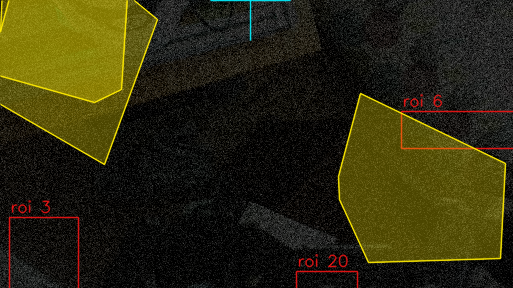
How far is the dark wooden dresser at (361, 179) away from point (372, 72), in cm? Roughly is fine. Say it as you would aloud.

Sixty-two centimetres

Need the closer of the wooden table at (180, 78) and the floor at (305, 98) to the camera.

The wooden table

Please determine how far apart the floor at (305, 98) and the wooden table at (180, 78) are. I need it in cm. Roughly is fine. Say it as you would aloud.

Ninety-four centimetres

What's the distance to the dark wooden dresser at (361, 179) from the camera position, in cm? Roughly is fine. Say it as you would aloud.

Sixty-one centimetres

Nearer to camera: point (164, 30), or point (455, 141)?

Point (164, 30)

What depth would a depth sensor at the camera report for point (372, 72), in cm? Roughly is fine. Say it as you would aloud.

One hundred eight centimetres

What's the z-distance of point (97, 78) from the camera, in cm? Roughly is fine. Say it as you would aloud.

Forty-seven centimetres

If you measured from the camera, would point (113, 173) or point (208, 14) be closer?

Point (208, 14)

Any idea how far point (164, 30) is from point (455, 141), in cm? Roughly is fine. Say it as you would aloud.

One hundred eight centimetres

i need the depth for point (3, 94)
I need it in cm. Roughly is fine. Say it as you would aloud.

Forty-four centimetres

